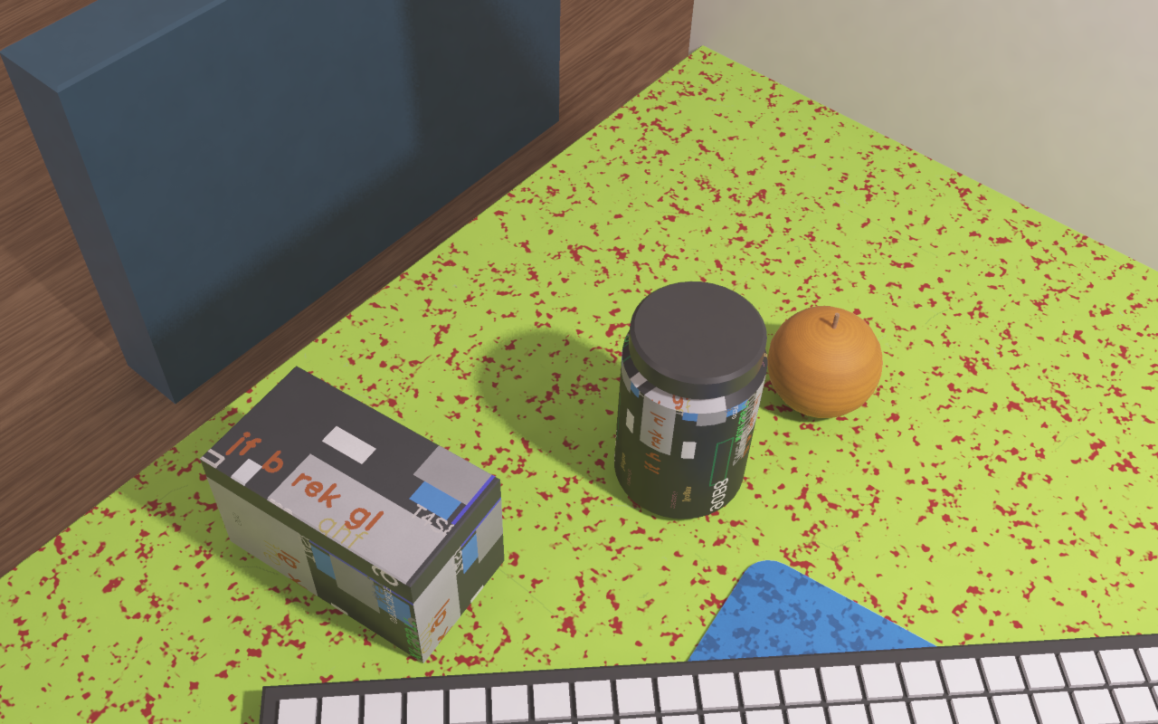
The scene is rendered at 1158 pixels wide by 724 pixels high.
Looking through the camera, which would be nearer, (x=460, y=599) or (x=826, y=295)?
(x=460, y=599)

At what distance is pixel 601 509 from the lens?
0.642m

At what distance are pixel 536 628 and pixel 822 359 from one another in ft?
0.667

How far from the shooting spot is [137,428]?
1.559 m

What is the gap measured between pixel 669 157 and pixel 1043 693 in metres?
0.419

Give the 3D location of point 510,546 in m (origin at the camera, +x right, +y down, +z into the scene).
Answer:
(-0.035, 0.094, 0.627)

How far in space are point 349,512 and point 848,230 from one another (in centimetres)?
39.0

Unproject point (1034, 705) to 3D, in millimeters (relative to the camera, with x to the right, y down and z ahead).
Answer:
(208, 157, 560)

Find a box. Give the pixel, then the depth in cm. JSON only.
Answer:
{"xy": [358, 509], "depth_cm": 55.2}

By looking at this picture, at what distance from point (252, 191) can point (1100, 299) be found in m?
1.044

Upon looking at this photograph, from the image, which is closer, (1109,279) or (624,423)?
(624,423)

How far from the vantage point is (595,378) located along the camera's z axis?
0.699 m

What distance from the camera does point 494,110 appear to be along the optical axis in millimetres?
1804

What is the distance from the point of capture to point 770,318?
2.400 feet

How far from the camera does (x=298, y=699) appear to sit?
1.809 feet

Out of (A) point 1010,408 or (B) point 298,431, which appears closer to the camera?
(B) point 298,431

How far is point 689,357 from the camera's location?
1.834 feet

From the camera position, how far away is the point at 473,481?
0.563 metres
